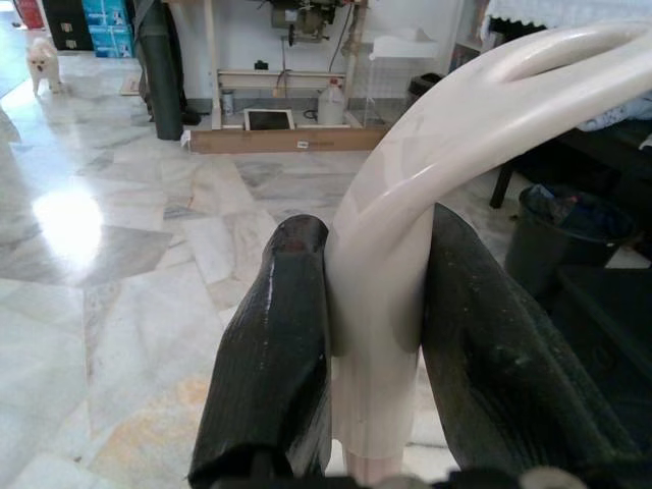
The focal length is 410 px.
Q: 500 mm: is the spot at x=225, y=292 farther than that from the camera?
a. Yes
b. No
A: a
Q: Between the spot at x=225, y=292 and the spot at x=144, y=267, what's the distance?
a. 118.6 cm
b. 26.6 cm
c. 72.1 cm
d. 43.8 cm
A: b
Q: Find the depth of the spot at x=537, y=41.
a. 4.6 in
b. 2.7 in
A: b
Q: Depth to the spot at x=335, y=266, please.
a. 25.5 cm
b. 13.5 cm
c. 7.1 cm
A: c
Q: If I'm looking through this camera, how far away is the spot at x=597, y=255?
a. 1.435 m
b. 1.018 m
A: b
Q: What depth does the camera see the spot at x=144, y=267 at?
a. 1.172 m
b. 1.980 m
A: a
